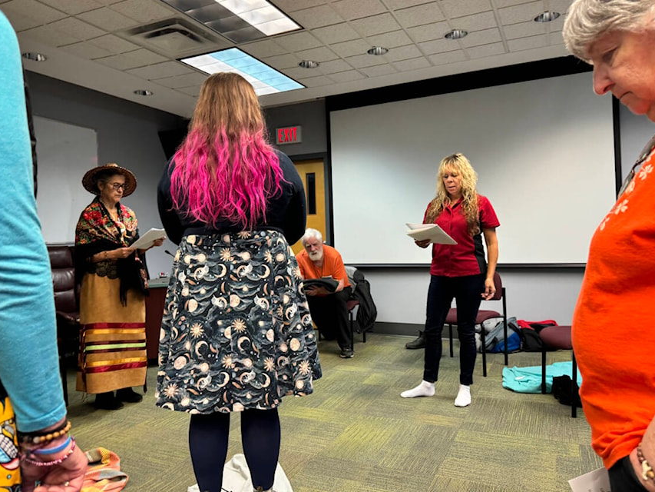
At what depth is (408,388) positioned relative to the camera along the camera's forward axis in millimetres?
3275

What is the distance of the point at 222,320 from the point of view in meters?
1.42

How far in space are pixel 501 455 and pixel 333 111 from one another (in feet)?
14.1

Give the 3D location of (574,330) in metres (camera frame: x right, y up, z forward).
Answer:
(0.37, -0.13, 0.70)

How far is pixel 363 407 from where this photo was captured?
2.91 meters

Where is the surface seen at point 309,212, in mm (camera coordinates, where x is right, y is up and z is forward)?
(-227, 414, 5840)

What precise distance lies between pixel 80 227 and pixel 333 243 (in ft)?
10.3

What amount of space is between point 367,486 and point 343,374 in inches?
68.1

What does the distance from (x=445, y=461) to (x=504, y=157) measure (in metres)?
3.45

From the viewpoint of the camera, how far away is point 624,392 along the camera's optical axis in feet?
2.02

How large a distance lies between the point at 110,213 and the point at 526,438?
2739mm

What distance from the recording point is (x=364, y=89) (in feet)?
17.4

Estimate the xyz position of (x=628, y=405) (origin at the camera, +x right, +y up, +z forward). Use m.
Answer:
(0.39, -0.21, 0.61)

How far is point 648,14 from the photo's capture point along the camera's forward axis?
59 centimetres

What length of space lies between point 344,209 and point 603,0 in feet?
16.1

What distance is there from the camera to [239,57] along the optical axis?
4.28 meters

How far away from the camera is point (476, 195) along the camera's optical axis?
2.93 m

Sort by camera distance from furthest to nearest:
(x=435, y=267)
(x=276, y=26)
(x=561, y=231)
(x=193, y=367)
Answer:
(x=561, y=231) > (x=276, y=26) > (x=435, y=267) > (x=193, y=367)

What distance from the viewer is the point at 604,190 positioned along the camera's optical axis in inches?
173

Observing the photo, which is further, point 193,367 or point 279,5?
point 279,5

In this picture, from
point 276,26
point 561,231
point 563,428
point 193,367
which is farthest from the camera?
point 561,231

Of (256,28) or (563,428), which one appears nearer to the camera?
(563,428)

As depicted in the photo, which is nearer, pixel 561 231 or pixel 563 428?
pixel 563 428
